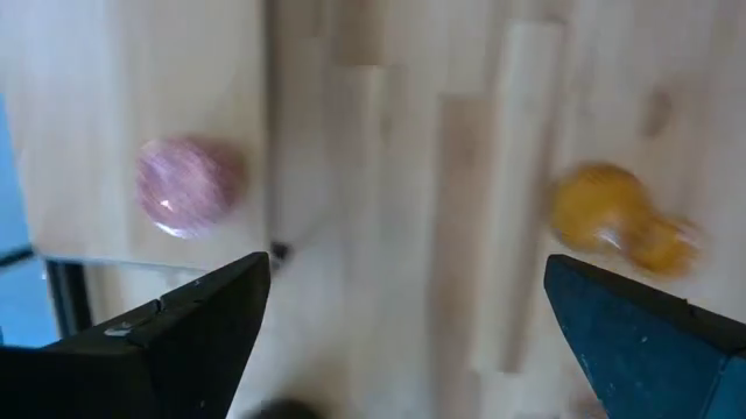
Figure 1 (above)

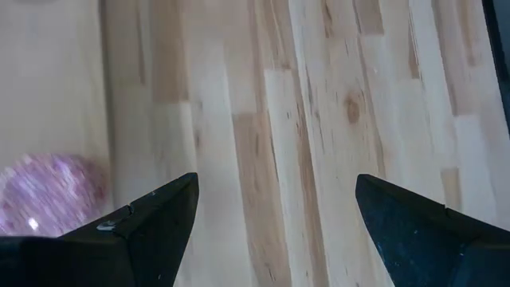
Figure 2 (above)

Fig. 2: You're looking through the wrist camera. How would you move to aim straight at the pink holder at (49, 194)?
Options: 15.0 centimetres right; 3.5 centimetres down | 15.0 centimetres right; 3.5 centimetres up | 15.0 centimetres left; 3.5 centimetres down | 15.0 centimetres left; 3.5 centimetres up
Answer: 15.0 centimetres left; 3.5 centimetres down
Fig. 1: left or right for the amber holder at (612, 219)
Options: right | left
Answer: right
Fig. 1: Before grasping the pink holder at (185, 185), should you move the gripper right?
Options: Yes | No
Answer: No
